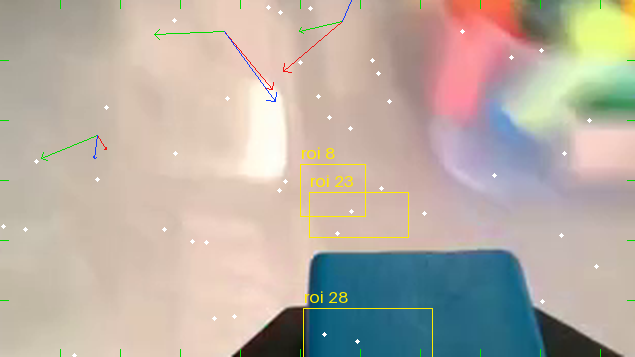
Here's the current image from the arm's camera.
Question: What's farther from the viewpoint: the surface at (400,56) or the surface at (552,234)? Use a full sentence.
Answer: Measured from the camera, the farther of the surface at (400,56) and the surface at (552,234) is the surface at (400,56).

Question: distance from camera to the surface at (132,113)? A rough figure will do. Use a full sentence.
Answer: The distance from the camera to the surface at (132,113) is 32 cm.

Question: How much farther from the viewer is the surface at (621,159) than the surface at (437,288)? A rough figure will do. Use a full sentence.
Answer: Measured from the camera, the surface at (621,159) sits behind the surface at (437,288) by 22 cm.

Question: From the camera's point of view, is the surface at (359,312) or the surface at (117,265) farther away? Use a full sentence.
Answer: Of the surface at (117,265) and the surface at (359,312), the one farther from the camera is the surface at (117,265).

